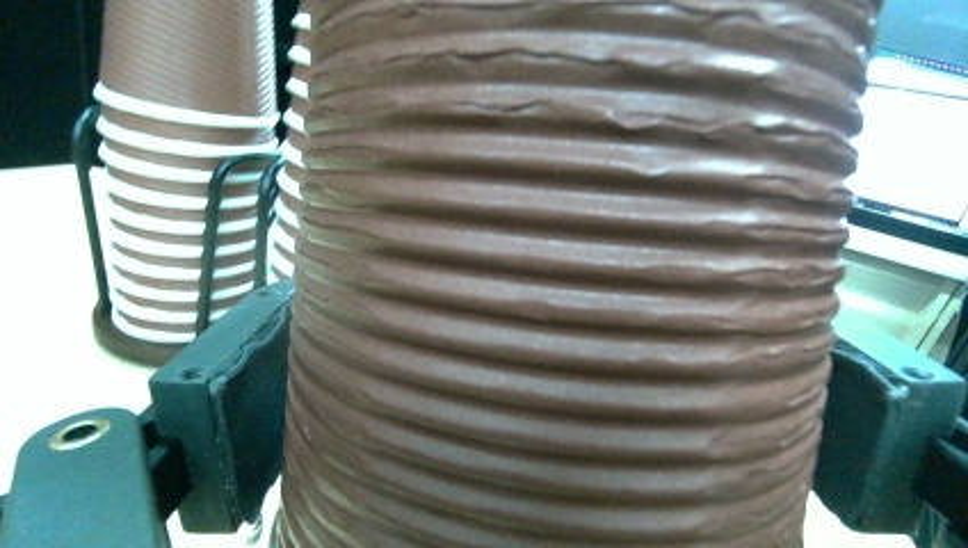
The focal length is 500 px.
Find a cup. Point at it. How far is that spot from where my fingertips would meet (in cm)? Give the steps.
Where the fingertips would meet: at (521, 302), depth ~ 11.2 cm
Cup: at (571, 286), depth ~ 4.7 cm
Forward = object depth - fingertip depth = 4.7 - 11.2 = -6.5 cm
Right of the fingertips ~ 0.0 cm
Down from the fingertips ~ -0.5 cm
Distance = sqrt(forward**2 + right**2 + down**2) = sqrt((-6.5)**2 + 0.0**2 + (-0.5)**2) = 6.5 cm
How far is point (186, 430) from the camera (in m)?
0.06
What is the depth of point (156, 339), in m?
0.29
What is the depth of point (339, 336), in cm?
5.6
